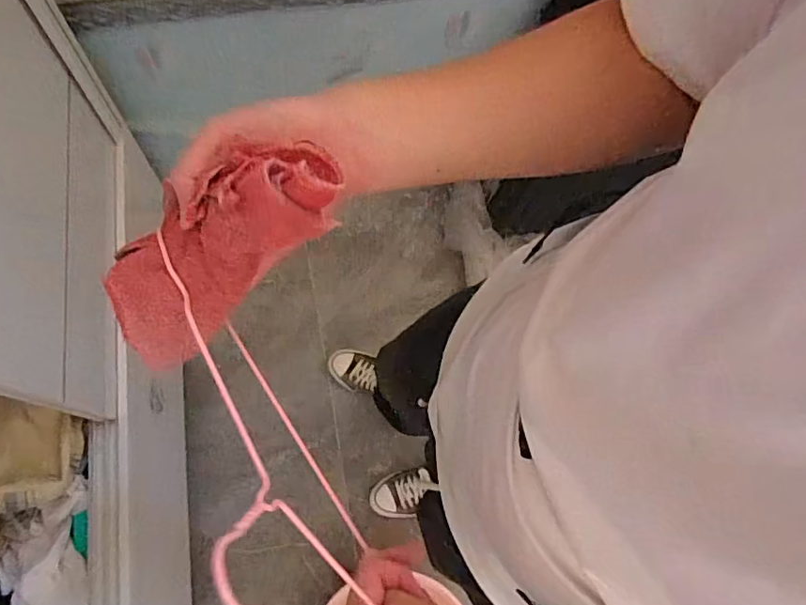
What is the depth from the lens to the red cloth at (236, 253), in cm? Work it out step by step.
Opposite edges: (124, 338), (324, 151)
Real span parallel to the image plane ≈ 18.1 cm
Span in the image = √((324 − 124)² + (338 − 151)²) = 274 px
Focal length ≈ 540 px
Depth = focal length × real span / span in the image = 540 × 18.1 / 274 = 35.7 cm
